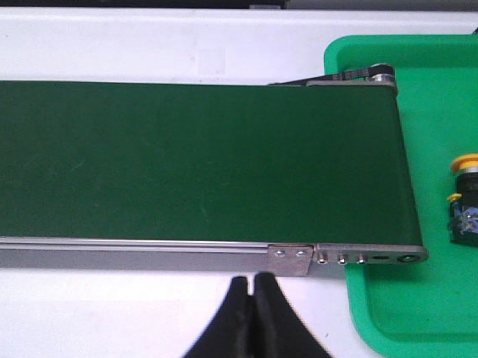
**The green tray near (453, 308), relative to the gripper: left side or right side?**
My answer: right.

**Is the green tray near (453, 308) still farther away than 8.9 cm along the line the tool tip is pointing?**
Yes

